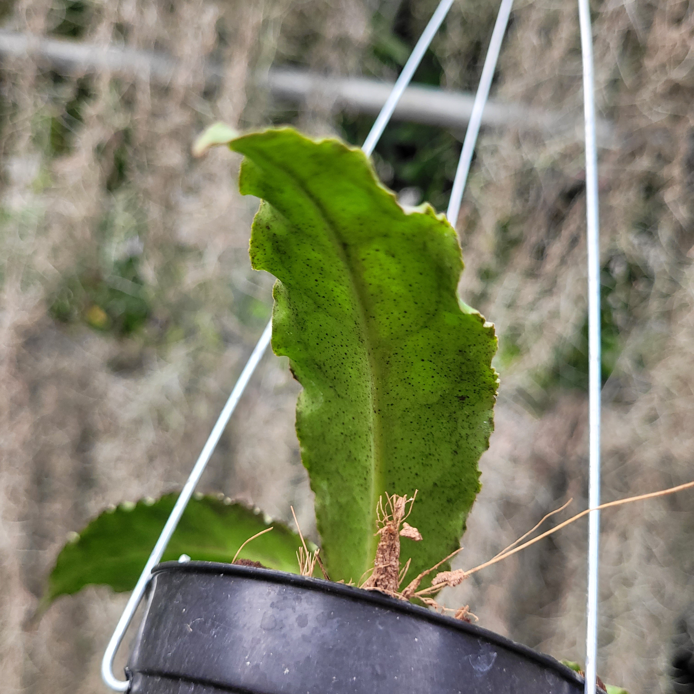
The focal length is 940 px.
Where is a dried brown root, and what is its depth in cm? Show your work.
Position in the image: (391, 544)
Edges: (383, 591), (398, 497)
Span in the image = √((398 − 383)² + (591 − 497)²) = 95 px
Physical span ≈ 2.6 cm
Depth = focal length × physical span / span in the image = 940 × 2.6 / 95 = 25.7 cm
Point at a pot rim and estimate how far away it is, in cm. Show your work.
Position in the image: (370, 599)
Edges: (159, 564), (600, 689)
Span in the image = √((600 − 159)² + (689 − 564)²) = 458 px
Physical span ≈ 11.7 cm
Depth = focal length × physical span / span in the image = 940 × 11.7 / 458 = 24.0 cm
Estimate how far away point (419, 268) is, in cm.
24.2
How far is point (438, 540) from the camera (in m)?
0.29
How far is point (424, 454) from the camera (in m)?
0.28
